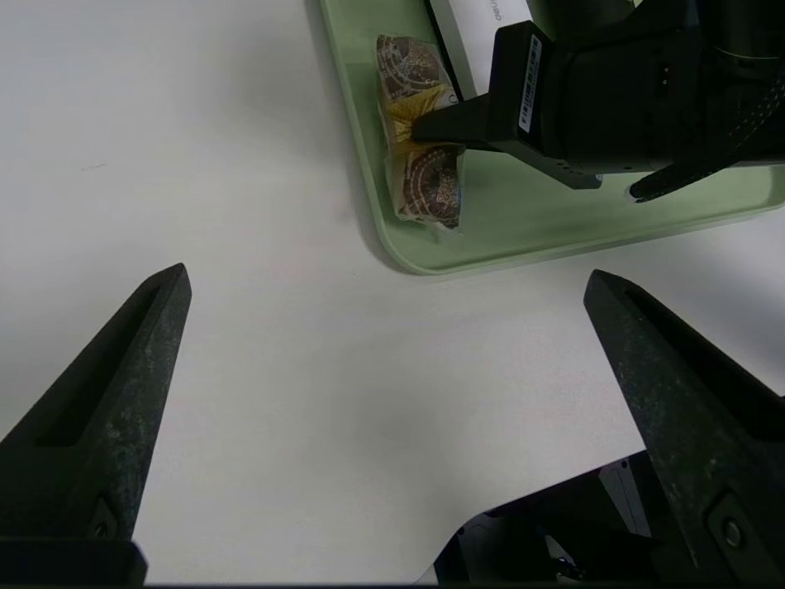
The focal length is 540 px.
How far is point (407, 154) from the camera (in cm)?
30.7
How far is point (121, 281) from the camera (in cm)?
27.3
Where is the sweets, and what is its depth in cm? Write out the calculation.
Pixel: (432, 177)
Edges: (411, 36), (432, 225)
Span in the image = √((432 - 411)² + (225 - 36)²) = 190 px
Real span ≈ 11.5 cm
Distance from the camera = focal length · real span / span in the image = 540 · 11.5 / 190 = 32.7 cm
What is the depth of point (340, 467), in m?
0.292
